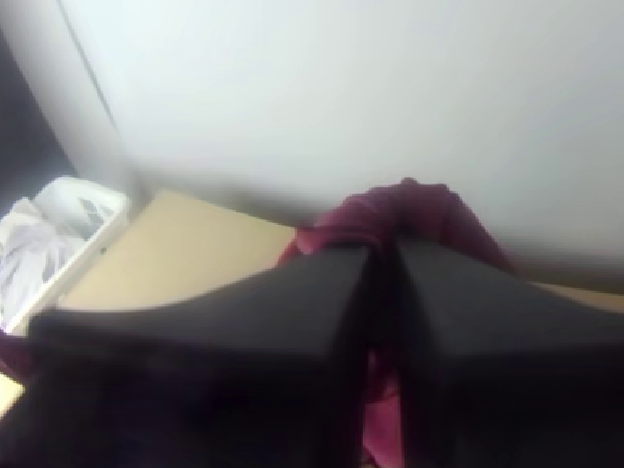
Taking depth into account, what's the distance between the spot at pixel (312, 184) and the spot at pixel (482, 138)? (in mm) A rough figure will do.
About 357 mm
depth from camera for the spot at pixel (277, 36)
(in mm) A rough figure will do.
About 677 mm
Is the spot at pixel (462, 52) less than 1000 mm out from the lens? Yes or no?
Yes
